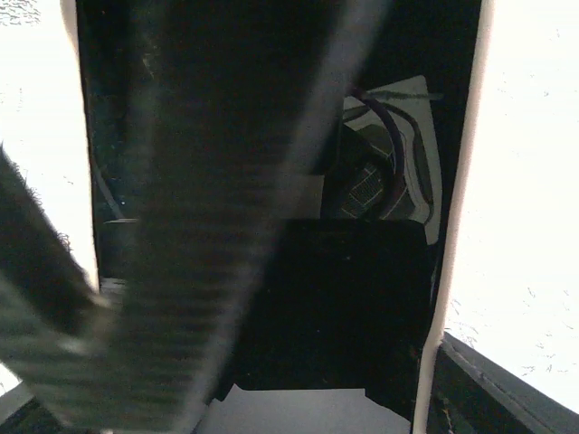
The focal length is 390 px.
So how far away from us is the spot at [507, 276] in this picture? Use m. Answer in a sentence.
It's about 0.321 m away.
what is distance of the spot at [466, 412] to the camera
Use m. Tell me briefly.
0.064 m from the camera.
Let me check the distance from the spot at [466, 412] to the spot at [319, 314]. Use m. Tell me briefly.
Looks like 0.032 m.
distance the spot at [112, 32] and the spot at [32, 164]
Use m. Tell me briefly.
About 0.153 m.
